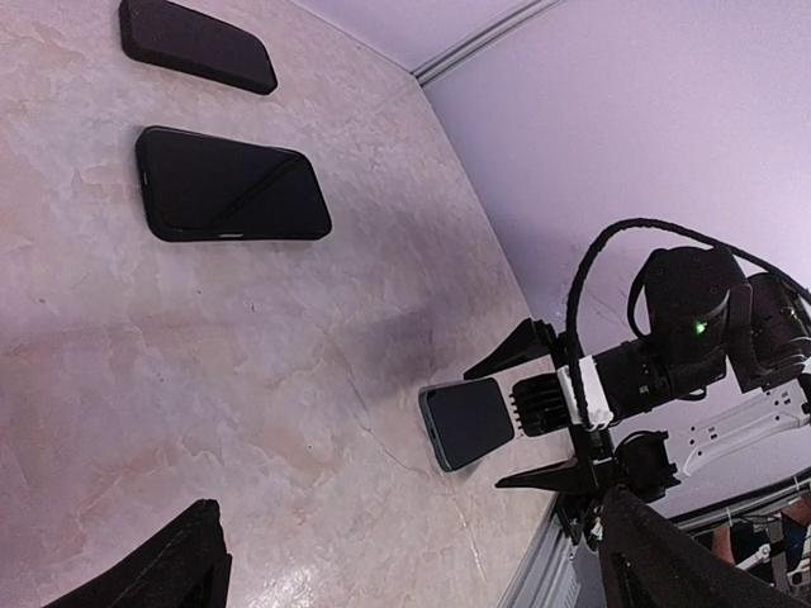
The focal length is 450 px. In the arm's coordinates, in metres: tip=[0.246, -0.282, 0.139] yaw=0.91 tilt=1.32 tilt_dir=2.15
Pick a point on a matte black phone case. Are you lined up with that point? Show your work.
Matte black phone case: at (212, 189)
Where the gripper would land if lowered straight down: (173, 547)
Gap right in the picture ~ -0.044 m, ignoring height (the point only appears right of the landing spot because of the viewpoint)
Gap up in the picture ~ 0.193 m
Picture right, in the arm's axes = (cos(yaw), sin(yaw)) = (cos(0.91), sin(0.91)) = (0.614, 0.790)
Picture up, in the arm's axes = (-sin(yaw), cos(yaw)) = (-0.790, 0.614)
Move = gap right * picture right + gap up * picture up = -0.044 * (0.614, 0.790) + 0.193 * (-0.790, 0.614) = (-0.179, 0.084) m
Target = tip + move = (0.246, -0.282) + (-0.179, 0.084) = (0.067, -0.198) m
Length of the move = sqrt((-0.179)**2 + 0.084**2) = 0.198 m
Lined up (within 0.02 m)? 0.198 >= 0.02, so no
